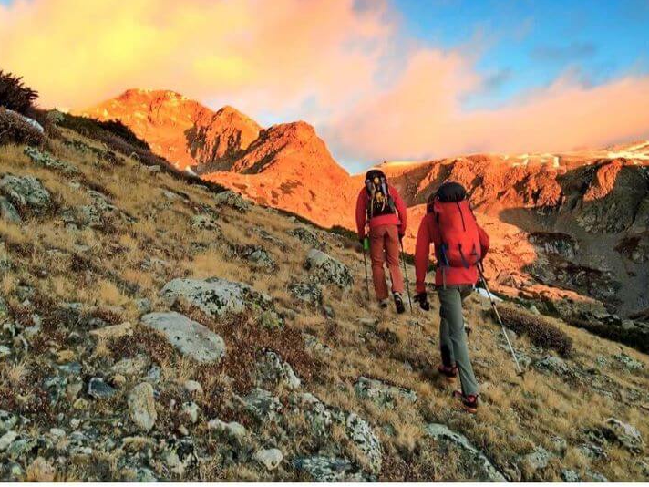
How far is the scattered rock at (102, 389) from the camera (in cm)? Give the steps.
Edges: (86, 390), (115, 390)
Real size ≈ 30.3 cm
Apparent size = 115 − 86 = 29 px
Focal length ≈ 450 px
Depth = focal length × real size / apparent size = 450 × 30.3 / 29 = 470.2 cm
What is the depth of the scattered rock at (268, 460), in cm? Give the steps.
Edges: (253, 457), (283, 457)
Real size ≈ 30.2 cm
Apparent size = 283 − 253 = 30 px
Depth = focal length × real size / apparent size = 450 × 30.2 / 30 = 453.0 cm
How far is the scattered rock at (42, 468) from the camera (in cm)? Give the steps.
Edges: (26, 471), (54, 471)
Real size ≈ 23.3 cm
Apparent size = 54 − 26 = 28 px
Depth = focal length × real size / apparent size = 450 × 23.3 / 28 = 374.5 cm
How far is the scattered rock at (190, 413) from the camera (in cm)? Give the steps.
Edges: (191, 401), (191, 422)
Real size ≈ 22.4 cm
Apparent size = 422 − 401 = 21 px
Depth = focal length × real size / apparent size = 450 × 22.4 / 21 = 480.0 cm
